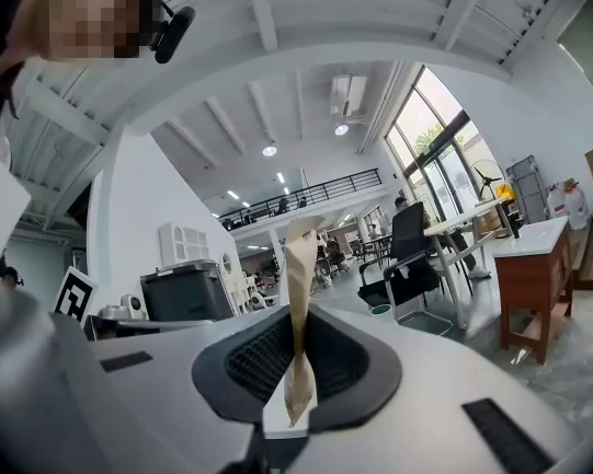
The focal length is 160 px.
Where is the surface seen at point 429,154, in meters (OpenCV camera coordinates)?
(3.712, -2.262, 3.531)

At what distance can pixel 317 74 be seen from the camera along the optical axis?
3.547 metres

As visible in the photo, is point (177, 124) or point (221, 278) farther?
point (177, 124)

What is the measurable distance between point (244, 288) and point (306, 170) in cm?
500.2

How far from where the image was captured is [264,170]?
6.411 m

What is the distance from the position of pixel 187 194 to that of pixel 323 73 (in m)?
4.949

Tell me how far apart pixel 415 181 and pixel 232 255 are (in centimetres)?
612.4

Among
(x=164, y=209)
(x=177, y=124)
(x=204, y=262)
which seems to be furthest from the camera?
(x=177, y=124)

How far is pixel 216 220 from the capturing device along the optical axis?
13.379 ft

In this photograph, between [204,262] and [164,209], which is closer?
[204,262]

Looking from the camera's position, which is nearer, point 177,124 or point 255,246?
point 177,124

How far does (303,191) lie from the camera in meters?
6.406

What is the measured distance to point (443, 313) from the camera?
1095mm

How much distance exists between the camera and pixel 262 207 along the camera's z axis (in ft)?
22.643

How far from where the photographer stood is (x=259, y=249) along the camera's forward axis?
22.577ft

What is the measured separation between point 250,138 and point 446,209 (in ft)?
23.319

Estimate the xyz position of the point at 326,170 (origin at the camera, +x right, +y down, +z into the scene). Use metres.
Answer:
(1.203, -2.730, 6.369)

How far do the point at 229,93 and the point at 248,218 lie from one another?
4.656m

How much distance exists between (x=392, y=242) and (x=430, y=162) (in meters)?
4.383

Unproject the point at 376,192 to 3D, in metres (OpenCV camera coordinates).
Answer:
(3.155, -1.754, 5.970)

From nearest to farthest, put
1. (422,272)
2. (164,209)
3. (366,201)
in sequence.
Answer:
(422,272), (164,209), (366,201)

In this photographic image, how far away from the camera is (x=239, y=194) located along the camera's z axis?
22.309ft

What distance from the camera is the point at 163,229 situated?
217.7 cm
